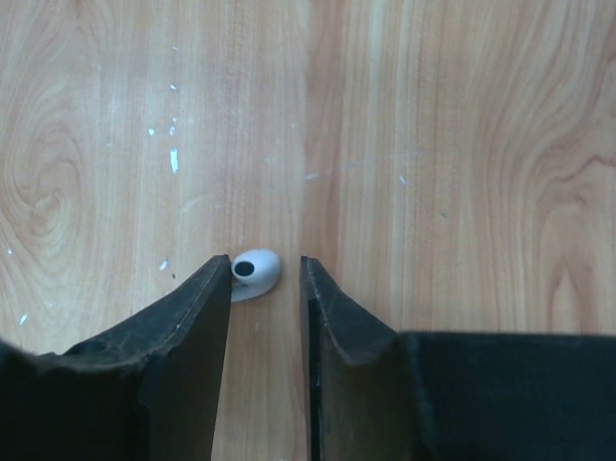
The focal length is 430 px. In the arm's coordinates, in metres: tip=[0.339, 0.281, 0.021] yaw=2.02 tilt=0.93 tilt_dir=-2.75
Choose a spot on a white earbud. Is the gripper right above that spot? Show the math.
White earbud: pixel (256, 265)
Spot straight below the gripper: (260, 269)
Offset right in the picture ≈ -0.002 m
Offset up in the picture ≈ 0.001 m
Picture right, in the arm's axes = (cos(yaw), sin(yaw)) = (cos(2.02), sin(2.02)) = (-0.434, 0.901)
Picture up, in the arm's axes = (-sin(yaw), cos(yaw)) = (-0.901, -0.434)
Move = offset right × picture right + offset up × picture up = -0.002 × (-0.434, 0.901) + 0.001 × (-0.901, -0.434) = (0.000, -0.002) m
Goal = tip + move = (0.339, 0.281) + (0.000, -0.002) = (0.339, 0.279) m
Length of the move = √(0.000² + (-0.002)²) = 0.002 m
Lined up (within 0.02 m)? 0.002 < 0.02, so yes
